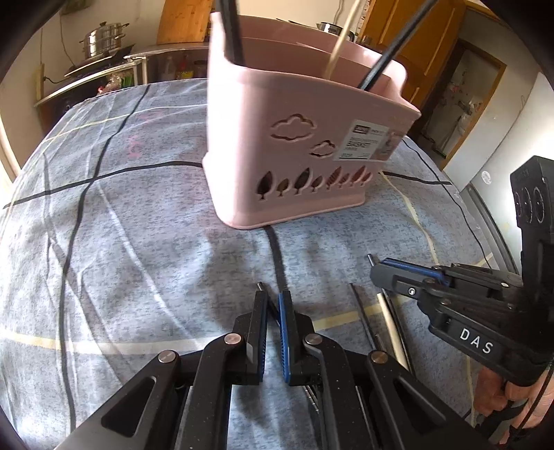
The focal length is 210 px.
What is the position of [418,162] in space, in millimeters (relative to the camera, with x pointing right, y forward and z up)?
(258, 299, 144)

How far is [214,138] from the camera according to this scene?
0.135 metres

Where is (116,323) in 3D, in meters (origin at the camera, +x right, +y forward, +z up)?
(-0.095, 0.095, -0.049)

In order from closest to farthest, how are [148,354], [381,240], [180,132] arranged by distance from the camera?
1. [148,354]
2. [381,240]
3. [180,132]

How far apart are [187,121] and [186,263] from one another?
189 millimetres

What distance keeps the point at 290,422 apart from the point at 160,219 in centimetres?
15.9

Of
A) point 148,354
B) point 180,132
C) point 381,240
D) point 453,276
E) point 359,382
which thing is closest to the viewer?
point 359,382

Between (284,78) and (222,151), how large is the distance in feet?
0.210

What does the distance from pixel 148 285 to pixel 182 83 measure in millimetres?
387

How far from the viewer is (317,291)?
0.137m

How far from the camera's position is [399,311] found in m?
0.141

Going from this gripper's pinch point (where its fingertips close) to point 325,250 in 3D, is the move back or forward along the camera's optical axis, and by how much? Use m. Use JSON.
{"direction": "forward", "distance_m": 0.025}

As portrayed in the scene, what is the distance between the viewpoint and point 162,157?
0.573 ft

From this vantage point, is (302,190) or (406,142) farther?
(406,142)

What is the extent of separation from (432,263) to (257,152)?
19.6 cm

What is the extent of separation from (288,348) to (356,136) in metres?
0.126

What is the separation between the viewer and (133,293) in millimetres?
108

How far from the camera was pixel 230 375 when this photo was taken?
0.066 meters

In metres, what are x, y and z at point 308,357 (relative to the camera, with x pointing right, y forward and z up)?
(0.013, 0.074, -0.045)

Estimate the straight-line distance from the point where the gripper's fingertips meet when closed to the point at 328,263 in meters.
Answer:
0.048

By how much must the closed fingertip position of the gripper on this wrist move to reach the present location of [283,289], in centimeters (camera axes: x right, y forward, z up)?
(0.6, 0.2, 0.5)

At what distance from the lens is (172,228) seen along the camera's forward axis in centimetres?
13.8

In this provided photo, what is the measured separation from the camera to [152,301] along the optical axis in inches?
4.28

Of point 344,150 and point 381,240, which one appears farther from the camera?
point 381,240

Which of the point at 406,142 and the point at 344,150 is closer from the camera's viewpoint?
the point at 344,150

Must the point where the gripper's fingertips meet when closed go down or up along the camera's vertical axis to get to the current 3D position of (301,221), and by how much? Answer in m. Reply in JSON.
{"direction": "up", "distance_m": 0.051}

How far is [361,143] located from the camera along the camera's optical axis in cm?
12.5
